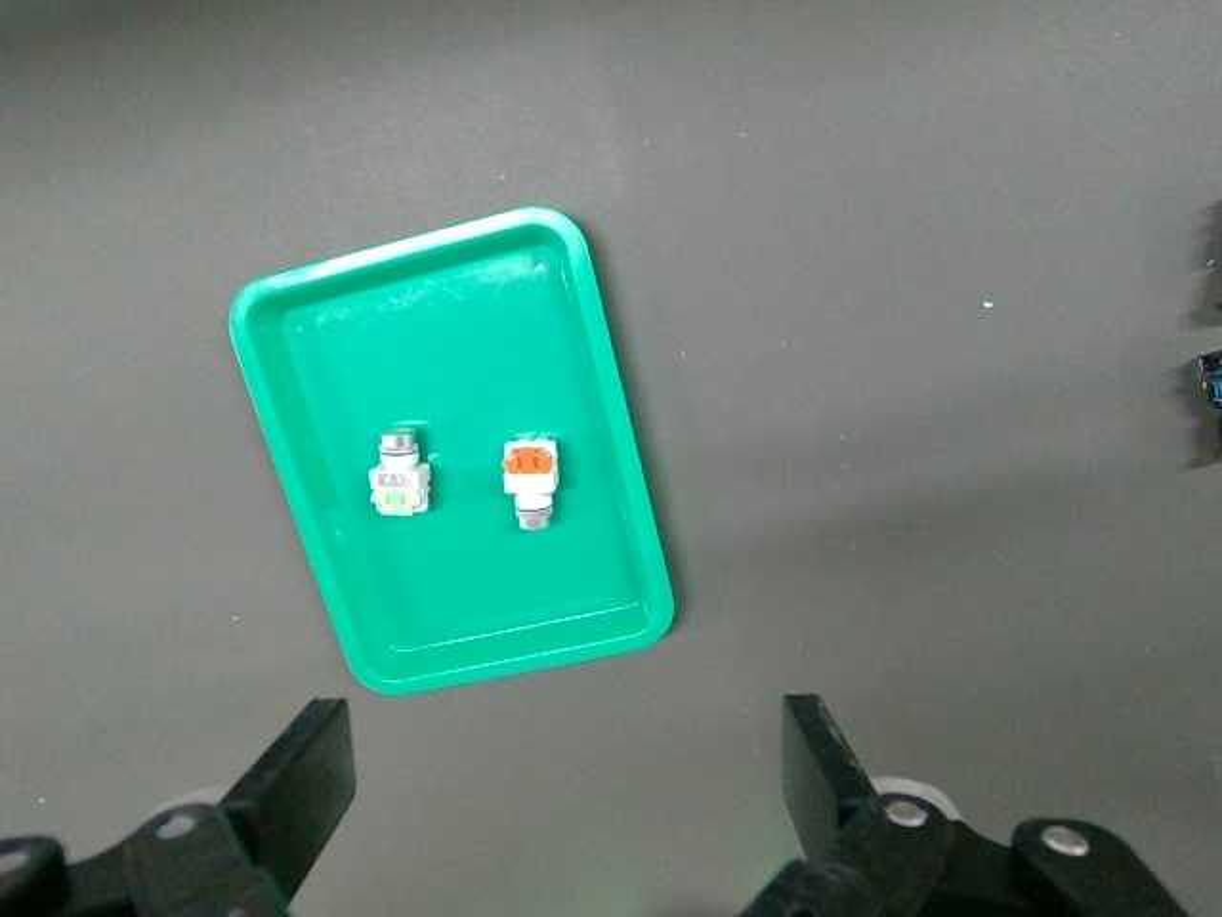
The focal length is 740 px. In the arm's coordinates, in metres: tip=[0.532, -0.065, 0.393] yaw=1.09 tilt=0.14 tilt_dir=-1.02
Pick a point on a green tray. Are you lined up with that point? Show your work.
Green tray: at (464, 333)
Going straight down, the gripper lands at: (642, 437)
Offset right in the picture ≈ -0.129 m
Offset up in the picture ≈ 0.079 m
Picture right, in the arm's axes = (cos(yaw), sin(yaw)) = (cos(1.09), sin(1.09)) = (0.462, 0.887)
Picture up, in the arm's axes = (-sin(yaw), cos(yaw)) = (-0.887, 0.462)
Move = offset right × picture right + offset up × picture up = -0.129 × (0.462, 0.887) + 0.079 × (-0.887, 0.462) = (-0.130, -0.078) m
New position = tip + move = (0.532, -0.065) + (-0.130, -0.078) = (0.402, -0.143) m
Distance to move = √((-0.130)² + (-0.078)²) = 0.152 m
Lined up (within 0.02 m)? 0.152 ≥ 0.02, so no
